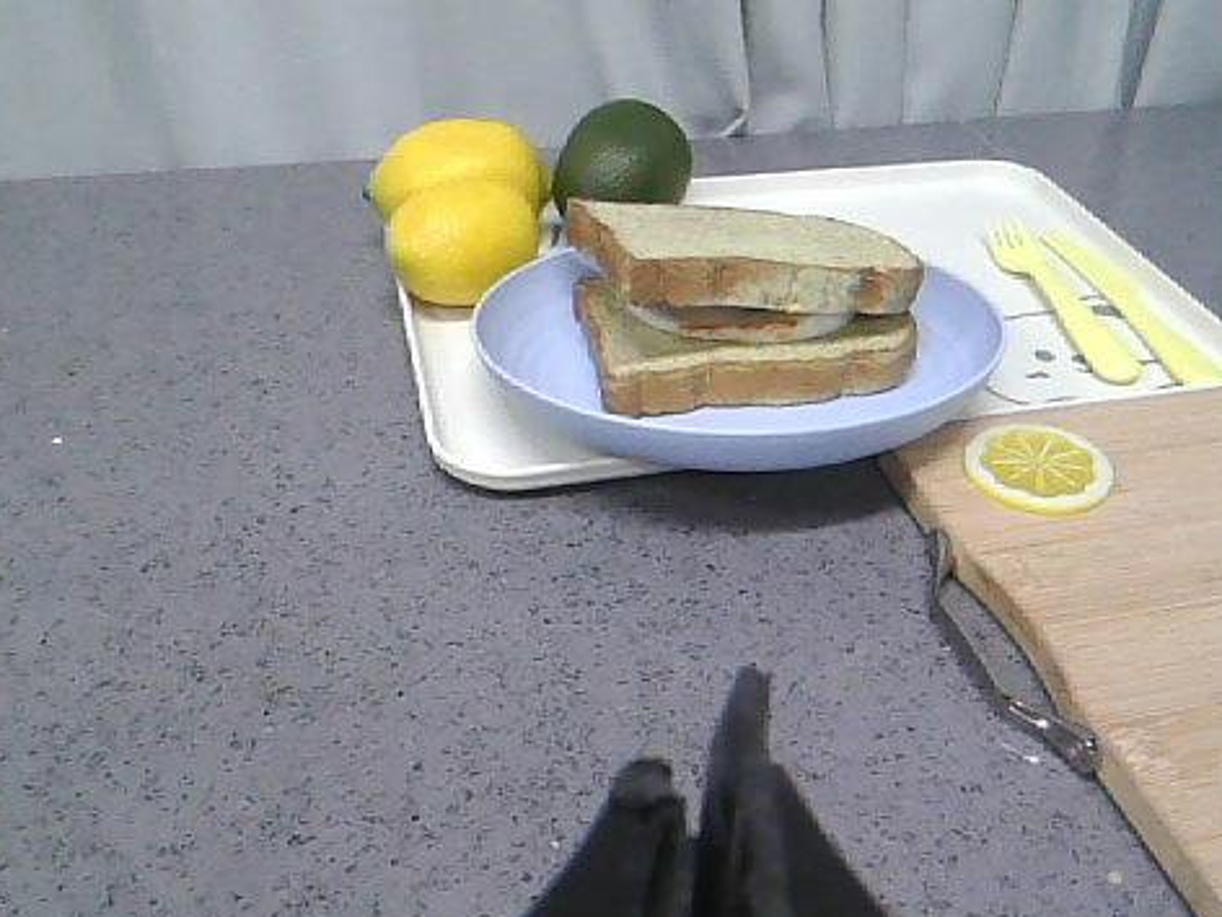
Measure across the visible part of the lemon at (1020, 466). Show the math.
Real size ≈ 5.7 cm
Endpoints: (963, 461), (1113, 475)
Size in pixels = √((1113 - 963)² + (475 - 461)²) = 151 px
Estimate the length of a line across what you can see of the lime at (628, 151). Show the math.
Real size ≈ 6.7 cm
Endpoints: (557, 158), (688, 146)
Size in pixels = √((688 - 557)² + (158 - 146)²) = 132 px
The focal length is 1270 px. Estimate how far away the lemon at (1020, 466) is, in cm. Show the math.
Depth = focal length · real size / size in pixels = 1270 · 5.7 / 151 = 47.9 cm
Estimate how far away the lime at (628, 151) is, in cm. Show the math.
Depth = focal length · real size / size in pixels = 1270 · 6.7 / 132 = 64.5 cm
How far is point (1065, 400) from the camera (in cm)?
56.6
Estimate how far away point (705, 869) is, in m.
0.114
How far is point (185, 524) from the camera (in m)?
0.477
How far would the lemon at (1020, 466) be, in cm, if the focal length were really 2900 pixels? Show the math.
Depth = focal length · real size / size in pixels = 2900 · 5.7 / 151 = 109.5 cm
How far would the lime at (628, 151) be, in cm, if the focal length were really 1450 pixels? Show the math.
Depth = focal length · real size / size in pixels = 1450 · 6.7 / 132 = 73.6 cm
